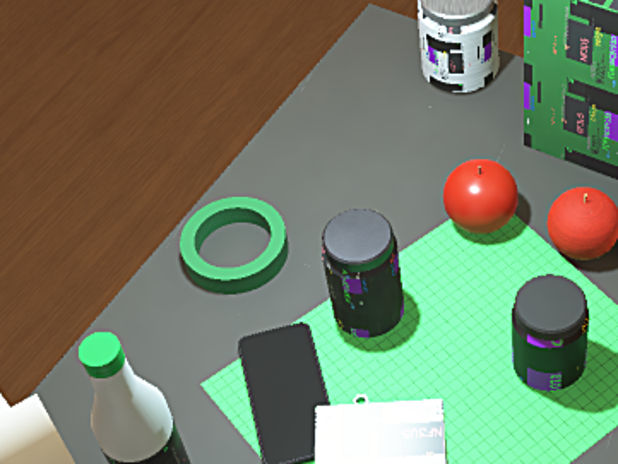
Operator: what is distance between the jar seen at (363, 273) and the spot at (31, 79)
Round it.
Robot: Roughly 143 centimetres.
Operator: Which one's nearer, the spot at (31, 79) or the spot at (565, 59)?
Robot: The spot at (565, 59).
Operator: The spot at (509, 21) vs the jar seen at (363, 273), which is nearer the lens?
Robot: The jar seen at (363, 273).
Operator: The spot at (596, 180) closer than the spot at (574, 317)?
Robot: No.
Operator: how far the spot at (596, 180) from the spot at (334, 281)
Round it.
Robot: Roughly 32 centimetres.
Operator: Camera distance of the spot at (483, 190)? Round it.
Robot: Roughly 124 centimetres.
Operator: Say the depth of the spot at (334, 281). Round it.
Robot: Roughly 117 centimetres.
